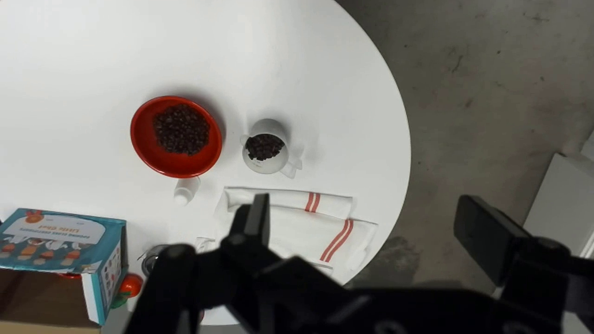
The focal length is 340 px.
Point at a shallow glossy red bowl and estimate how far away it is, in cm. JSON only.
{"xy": [180, 166], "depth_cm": 66.7}
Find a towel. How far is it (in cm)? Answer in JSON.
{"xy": [316, 233], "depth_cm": 77.4}
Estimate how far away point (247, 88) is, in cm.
62.1
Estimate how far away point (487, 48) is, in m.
1.374
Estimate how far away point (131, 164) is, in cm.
69.3
